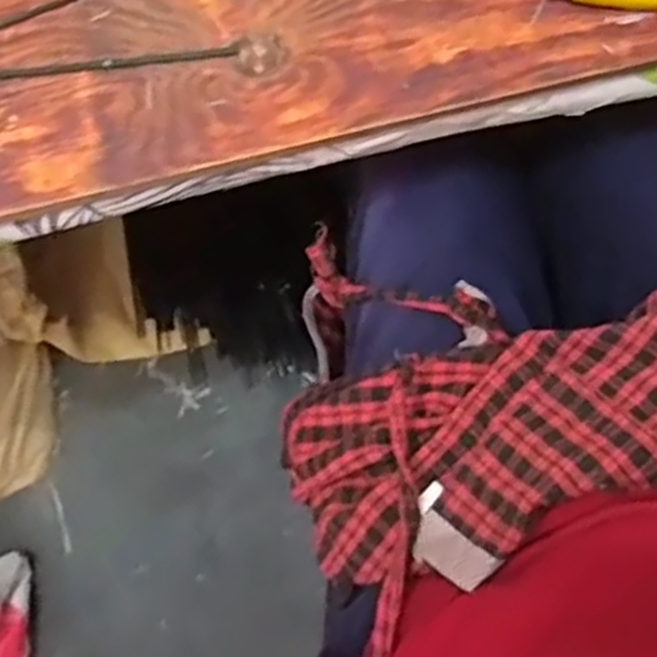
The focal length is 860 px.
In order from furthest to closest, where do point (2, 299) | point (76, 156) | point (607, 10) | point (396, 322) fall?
point (2, 299)
point (396, 322)
point (76, 156)
point (607, 10)

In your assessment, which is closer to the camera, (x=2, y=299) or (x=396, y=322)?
(x=396, y=322)

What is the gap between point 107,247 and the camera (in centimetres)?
126.4

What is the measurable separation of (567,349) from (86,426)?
0.91 meters

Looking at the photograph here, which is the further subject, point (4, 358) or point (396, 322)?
point (4, 358)

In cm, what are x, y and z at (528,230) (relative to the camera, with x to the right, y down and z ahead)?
(14.3, -6.9, 59.9)

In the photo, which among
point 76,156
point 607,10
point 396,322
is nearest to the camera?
point 607,10

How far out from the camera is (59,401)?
1273mm

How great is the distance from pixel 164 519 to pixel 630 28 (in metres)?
0.99

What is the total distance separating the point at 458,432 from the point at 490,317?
0.08 m

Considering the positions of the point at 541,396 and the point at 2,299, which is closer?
the point at 541,396

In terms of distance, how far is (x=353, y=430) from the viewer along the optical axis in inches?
21.92

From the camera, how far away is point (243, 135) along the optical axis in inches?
18.28

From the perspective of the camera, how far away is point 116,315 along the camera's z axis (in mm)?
1270

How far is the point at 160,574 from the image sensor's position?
123.8 centimetres

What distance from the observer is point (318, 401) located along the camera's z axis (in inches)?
22.87

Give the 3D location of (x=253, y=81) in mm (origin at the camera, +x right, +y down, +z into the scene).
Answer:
(-42, -137, 470)

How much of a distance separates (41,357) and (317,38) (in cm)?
84.7

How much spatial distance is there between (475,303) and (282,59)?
0.20 m

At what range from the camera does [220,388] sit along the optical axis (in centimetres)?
124.1

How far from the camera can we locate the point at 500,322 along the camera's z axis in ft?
1.82

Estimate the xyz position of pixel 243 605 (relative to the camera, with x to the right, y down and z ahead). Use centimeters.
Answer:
(-9.9, 34.0, 120.4)

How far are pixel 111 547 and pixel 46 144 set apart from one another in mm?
861
